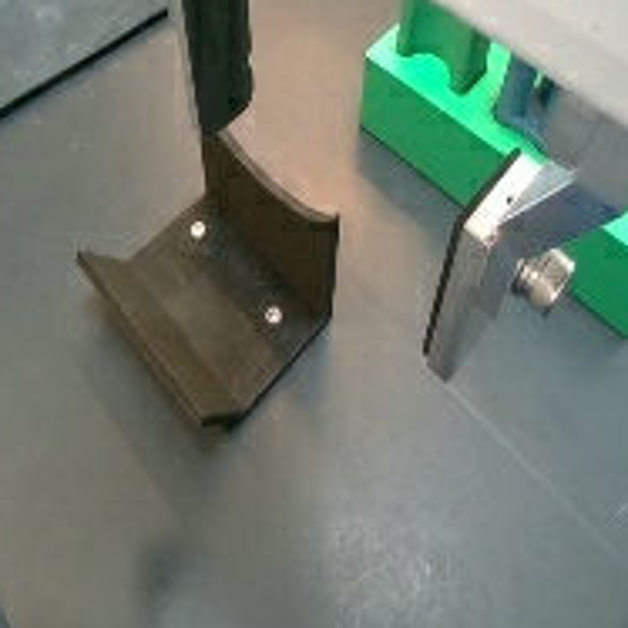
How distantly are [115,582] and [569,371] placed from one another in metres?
0.283

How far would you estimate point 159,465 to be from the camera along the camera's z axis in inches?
11.73

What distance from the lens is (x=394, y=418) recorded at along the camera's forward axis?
31.6 centimetres

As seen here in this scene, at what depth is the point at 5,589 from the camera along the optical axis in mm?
265

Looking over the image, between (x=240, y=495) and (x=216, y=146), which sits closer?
(x=240, y=495)

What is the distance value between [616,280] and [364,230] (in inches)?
6.43

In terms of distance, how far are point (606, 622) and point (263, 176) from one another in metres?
0.261

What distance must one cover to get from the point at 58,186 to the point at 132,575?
0.234 metres

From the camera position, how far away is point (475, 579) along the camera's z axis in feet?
0.909

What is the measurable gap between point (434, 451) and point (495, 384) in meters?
0.055

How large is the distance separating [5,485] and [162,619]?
0.110 metres

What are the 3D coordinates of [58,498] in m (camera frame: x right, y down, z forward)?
(-0.142, 0.077, 0.287)

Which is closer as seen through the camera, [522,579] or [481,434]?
[522,579]

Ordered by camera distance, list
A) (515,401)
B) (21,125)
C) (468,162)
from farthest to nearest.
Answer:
1. (21,125)
2. (468,162)
3. (515,401)

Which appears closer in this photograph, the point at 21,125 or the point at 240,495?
the point at 240,495

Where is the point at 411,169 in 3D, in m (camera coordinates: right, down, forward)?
(0.075, -0.084, 0.409)

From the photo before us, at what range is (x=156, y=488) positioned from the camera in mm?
291

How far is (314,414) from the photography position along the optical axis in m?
0.315

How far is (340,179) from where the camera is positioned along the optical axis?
401 mm

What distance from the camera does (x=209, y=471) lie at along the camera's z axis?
29.7cm

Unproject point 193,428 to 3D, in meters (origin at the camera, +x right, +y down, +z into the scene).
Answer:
(-0.072, 0.051, 0.308)

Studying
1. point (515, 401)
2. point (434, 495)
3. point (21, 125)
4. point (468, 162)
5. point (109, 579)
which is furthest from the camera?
point (21, 125)

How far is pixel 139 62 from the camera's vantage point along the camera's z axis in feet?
1.500
